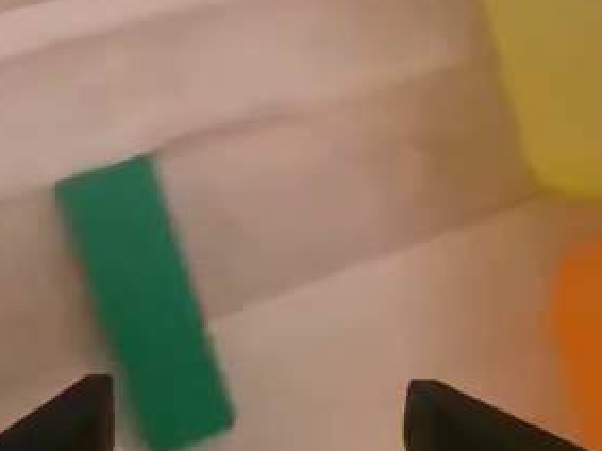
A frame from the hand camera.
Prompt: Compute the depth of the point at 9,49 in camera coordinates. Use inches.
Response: 6.8 in

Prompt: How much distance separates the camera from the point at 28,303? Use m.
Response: 0.170 m

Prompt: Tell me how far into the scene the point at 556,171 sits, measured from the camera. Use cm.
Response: 23.7 cm

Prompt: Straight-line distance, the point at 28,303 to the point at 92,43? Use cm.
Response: 7.1 cm

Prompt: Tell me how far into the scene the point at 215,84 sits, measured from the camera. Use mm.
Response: 197 mm

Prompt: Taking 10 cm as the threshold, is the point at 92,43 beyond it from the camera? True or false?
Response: true

